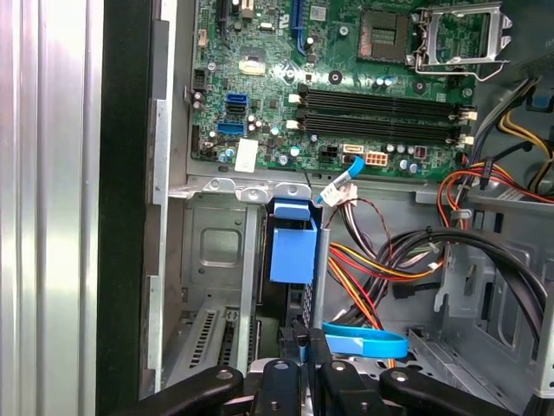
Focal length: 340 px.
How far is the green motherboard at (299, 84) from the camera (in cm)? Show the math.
Actual span ≈ 24.1 cm
Endpoints: (192, 80), (472, 92)
Span in the image = √((472 − 192)² + (92 − 80)²) = 280 px
Distance from the camera = focal length × actual span / span in the image = 340 × 24.1 / 280 = 29.3 cm
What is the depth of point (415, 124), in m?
0.29
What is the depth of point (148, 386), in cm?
15.6
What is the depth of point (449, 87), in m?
0.29
